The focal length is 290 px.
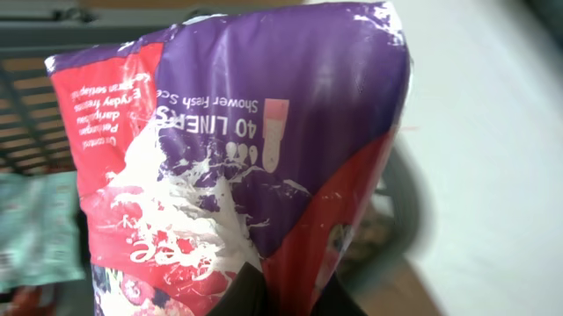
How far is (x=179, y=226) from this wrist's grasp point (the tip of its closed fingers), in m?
0.038

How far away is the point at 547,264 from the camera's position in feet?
1.401

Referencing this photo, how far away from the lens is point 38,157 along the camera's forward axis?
0.323 meters

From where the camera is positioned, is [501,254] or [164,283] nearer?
[164,283]

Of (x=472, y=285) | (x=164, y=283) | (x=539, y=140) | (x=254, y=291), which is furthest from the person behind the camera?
(x=472, y=285)

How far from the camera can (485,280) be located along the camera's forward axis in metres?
0.508

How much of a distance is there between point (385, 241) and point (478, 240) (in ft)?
1.027

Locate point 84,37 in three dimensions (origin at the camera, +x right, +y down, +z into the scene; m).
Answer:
(-0.157, -0.096, 0.223)

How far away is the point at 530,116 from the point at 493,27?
0.436ft

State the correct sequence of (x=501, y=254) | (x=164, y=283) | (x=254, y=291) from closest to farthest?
(x=254, y=291) → (x=164, y=283) → (x=501, y=254)

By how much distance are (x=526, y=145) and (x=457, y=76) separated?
136mm

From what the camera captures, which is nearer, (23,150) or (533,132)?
(23,150)

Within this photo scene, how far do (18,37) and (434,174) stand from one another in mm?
566

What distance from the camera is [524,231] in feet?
1.422

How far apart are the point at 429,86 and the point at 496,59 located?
9.5 cm

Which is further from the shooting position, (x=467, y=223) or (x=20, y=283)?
(x=467, y=223)

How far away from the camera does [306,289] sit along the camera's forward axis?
67 mm

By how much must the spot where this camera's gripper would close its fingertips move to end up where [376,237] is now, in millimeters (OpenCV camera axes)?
(98, 49, 205)

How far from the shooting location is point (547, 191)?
0.400 meters

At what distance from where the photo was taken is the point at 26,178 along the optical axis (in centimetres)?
33.2

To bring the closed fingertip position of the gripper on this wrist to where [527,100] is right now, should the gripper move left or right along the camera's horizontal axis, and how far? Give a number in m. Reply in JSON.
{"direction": "right", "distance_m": 0.335}

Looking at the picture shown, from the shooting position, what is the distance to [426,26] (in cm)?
44.3

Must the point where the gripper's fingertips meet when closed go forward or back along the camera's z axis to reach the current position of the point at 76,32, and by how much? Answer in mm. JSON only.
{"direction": "forward", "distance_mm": 123}

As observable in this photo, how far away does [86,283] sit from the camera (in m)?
0.349

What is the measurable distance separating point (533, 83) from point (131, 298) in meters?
0.502

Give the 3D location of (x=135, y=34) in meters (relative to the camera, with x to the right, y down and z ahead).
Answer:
(-0.120, -0.101, 0.230)

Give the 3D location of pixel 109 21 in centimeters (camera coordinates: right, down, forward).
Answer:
(-13.8, -10.9, 22.4)
